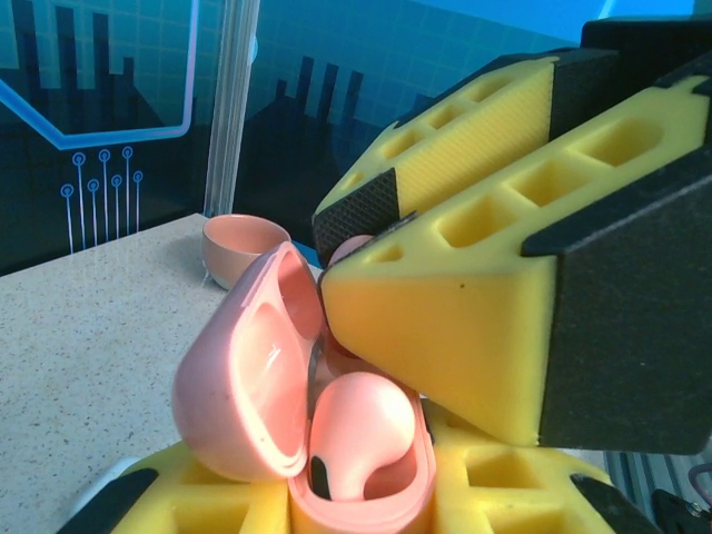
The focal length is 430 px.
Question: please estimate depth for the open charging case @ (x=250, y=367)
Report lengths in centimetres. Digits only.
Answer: 5.9

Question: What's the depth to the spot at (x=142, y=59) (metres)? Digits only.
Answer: 0.577

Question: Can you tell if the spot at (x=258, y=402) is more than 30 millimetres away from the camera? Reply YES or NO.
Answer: YES

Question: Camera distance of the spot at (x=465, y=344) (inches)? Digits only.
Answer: 2.5

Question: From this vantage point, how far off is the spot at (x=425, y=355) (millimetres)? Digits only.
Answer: 68

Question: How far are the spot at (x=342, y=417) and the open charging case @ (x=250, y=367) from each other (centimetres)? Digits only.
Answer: 1.4

